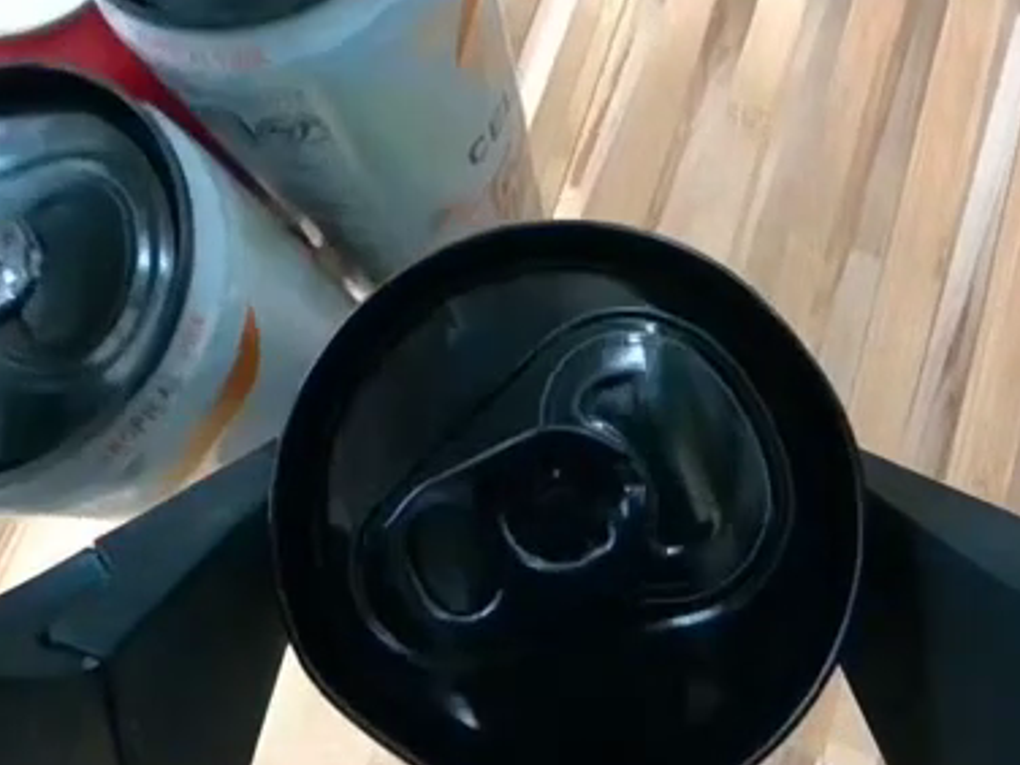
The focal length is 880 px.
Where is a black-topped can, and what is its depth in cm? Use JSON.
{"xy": [571, 484], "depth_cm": 8.0}
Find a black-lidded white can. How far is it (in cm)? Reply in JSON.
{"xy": [58, 313], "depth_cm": 10.0}
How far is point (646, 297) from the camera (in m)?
0.087
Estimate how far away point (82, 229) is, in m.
0.103
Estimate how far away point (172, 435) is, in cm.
10.4
